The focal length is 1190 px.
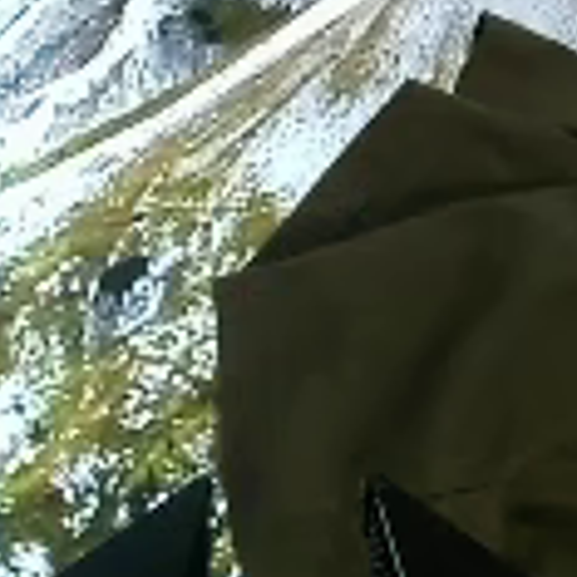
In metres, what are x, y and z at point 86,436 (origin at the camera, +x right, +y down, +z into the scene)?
(-0.065, 0.048, 0.378)

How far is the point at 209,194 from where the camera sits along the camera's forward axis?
0.41 m

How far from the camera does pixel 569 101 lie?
465 mm

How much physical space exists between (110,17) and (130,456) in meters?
0.15

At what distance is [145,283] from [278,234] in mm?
52

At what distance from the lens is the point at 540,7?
47.6 centimetres

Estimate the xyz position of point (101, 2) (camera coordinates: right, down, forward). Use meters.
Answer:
(-0.065, -0.100, 0.413)

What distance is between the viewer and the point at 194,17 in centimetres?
41.9

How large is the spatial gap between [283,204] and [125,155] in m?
0.06

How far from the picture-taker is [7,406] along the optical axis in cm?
37.1

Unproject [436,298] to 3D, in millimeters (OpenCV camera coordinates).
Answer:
(52, 4, 418)

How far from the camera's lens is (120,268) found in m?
0.39

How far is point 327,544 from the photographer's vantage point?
15.36 inches

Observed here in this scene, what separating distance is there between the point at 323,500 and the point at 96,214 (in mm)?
121

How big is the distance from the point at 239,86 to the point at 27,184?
0.08 metres

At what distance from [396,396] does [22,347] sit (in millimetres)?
127

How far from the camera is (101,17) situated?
411 mm

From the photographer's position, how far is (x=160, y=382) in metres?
0.39
